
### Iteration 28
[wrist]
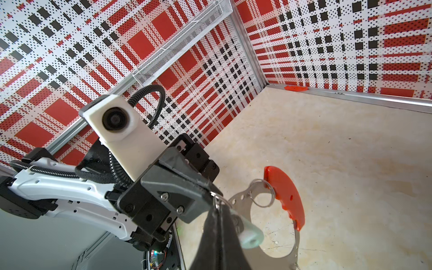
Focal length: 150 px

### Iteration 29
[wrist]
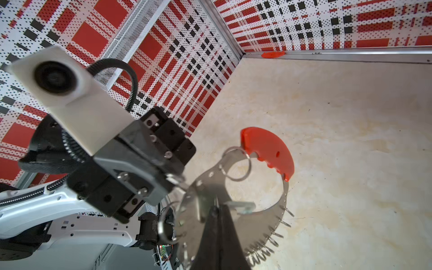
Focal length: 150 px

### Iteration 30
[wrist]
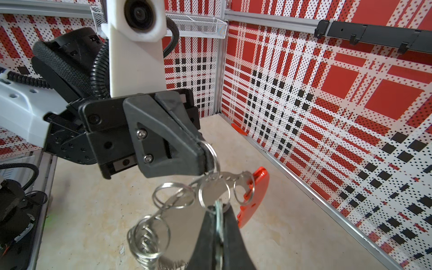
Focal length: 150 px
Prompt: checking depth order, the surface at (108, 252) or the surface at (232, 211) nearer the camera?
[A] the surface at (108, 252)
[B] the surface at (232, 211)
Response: [B]

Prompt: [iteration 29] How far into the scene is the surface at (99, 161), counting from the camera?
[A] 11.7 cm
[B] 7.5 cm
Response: [A]

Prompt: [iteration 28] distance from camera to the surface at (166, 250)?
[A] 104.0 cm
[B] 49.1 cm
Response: [B]

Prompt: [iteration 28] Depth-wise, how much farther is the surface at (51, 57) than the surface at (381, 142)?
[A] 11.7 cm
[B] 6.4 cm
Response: [A]

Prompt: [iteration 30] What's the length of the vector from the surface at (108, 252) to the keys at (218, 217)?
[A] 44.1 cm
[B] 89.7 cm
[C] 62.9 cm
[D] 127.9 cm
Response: [A]

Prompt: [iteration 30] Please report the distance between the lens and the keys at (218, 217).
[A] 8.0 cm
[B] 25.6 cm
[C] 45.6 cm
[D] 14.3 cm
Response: [A]

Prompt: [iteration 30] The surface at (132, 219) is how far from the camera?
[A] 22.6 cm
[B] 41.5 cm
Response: [B]

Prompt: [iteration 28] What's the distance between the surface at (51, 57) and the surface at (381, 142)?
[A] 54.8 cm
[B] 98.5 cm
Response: [B]

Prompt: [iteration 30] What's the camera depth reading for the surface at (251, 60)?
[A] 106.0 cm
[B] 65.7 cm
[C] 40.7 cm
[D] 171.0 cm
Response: [B]

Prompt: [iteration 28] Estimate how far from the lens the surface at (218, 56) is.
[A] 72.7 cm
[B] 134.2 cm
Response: [A]

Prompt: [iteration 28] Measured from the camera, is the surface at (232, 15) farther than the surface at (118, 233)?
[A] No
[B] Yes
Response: [B]

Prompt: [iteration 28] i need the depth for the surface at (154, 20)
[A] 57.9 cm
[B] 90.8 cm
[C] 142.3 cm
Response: [A]

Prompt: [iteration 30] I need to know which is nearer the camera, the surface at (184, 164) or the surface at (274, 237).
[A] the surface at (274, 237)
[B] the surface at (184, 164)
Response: [B]

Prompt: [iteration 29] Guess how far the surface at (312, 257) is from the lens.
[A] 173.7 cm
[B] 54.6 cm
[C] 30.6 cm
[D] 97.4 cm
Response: [C]

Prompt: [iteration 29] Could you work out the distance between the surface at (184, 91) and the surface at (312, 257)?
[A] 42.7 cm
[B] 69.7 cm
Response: [B]

